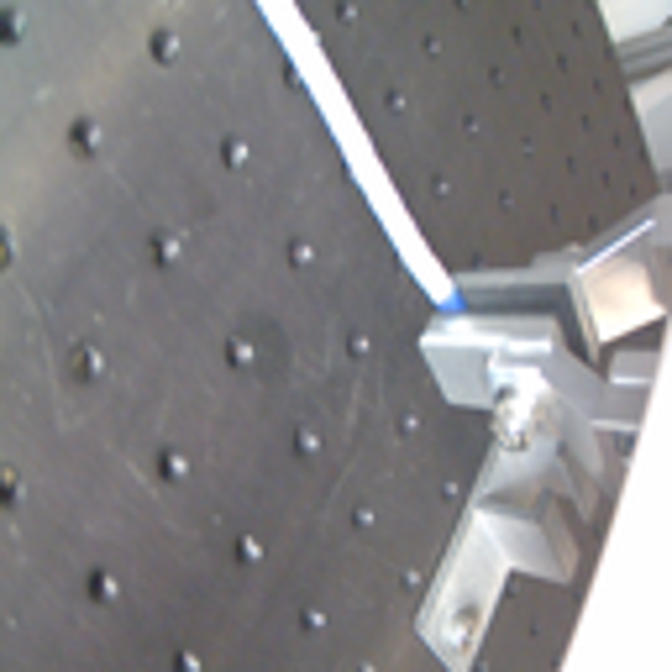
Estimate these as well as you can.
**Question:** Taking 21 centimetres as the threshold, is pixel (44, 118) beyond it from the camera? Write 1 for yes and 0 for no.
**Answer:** 0

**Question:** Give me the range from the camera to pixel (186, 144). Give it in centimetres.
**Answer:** roughly 11.7 centimetres

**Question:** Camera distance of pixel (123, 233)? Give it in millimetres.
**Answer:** roughly 109 millimetres

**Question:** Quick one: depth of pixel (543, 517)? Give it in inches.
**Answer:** roughly 6.0 inches

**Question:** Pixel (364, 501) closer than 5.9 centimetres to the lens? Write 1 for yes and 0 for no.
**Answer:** 0

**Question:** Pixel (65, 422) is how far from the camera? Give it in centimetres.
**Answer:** roughly 10.1 centimetres

